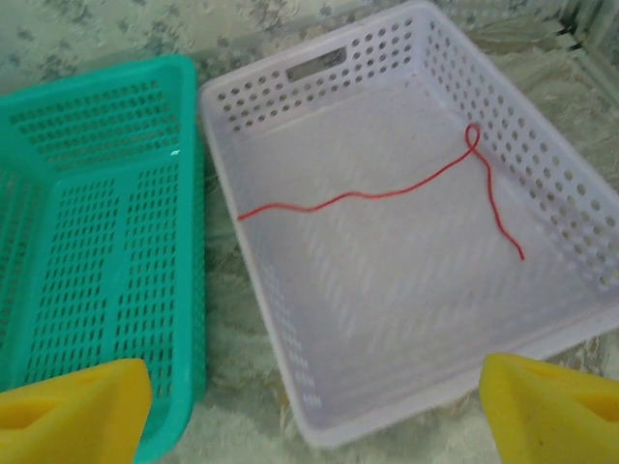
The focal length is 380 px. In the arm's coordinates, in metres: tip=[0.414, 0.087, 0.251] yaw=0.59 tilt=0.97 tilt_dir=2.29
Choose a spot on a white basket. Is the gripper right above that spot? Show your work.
White basket: pixel (388, 297)
Going straight down, the gripper lands at: (362, 415)
Gap right in the image ≈ 0.025 m
Gap up in the image ≈ 0.098 m
Image right, in the arm's axes = (cos(yaw), sin(yaw)) = (cos(0.59), sin(0.59)) = (0.831, 0.556)
Image up, in the arm's axes = (-sin(yaw), cos(yaw)) = (-0.556, 0.831)
Move = gap right × image right + gap up × image up = 0.025 × (0.831, 0.556) + 0.098 × (-0.556, 0.831) = (-0.034, 0.095) m
Target = tip + move = (0.414, 0.087) + (-0.034, 0.095) = (0.380, 0.182) m
Distance to move = √((-0.034)² + 0.095²) = 0.101 m
Lined up (within 0.02 m)? 0.101 ≥ 0.02, so no
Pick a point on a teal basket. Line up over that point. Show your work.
Teal basket: pixel (102, 157)
Going straight down, the gripper lands at: (362, 415)
Gap right in the image ≈ -0.287 m
Gap up in the image ≈ 0.283 m
Image right, in the arm's axes = (cos(yaw), sin(yaw)) = (cos(0.59), sin(0.59)) = (0.831, 0.556)
Image up, in the arm's axes = (-sin(yaw), cos(yaw)) = (-0.556, 0.831)
Move = gap right × image right + gap up × image up = -0.287 × (0.831, 0.556) + 0.283 × (-0.556, 0.831) = (-0.396, 0.076) m
Target = tip + move = (0.414, 0.087) + (-0.396, 0.076) = (0.018, 0.163) m
Distance to move = √((-0.396)² + 0.076²) = 0.403 m
Already lined up (within 0.02 m)? 0.403 ≥ 0.02, so no
